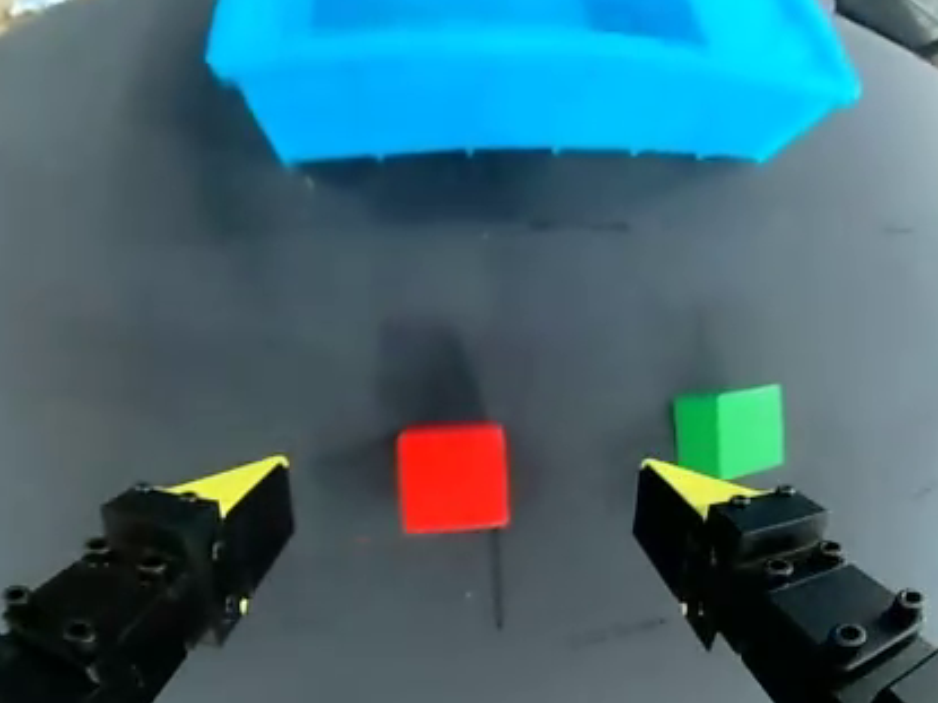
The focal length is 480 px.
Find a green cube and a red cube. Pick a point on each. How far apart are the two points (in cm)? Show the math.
Green cube: at (726, 432), depth ≈ 13.6 cm
Red cube: at (455, 462), depth ≈ 12.8 cm
Offset across the image ≈ 8.9 cm
Depth offset = 13.6 - 12.8 = 0.8 cm
Straight-line distance = √(offset across the image² + depth offset²) = √(8.9² + 0.8²) = 8.9 cm
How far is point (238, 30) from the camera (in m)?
0.110
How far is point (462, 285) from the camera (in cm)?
16.9
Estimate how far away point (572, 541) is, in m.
0.151
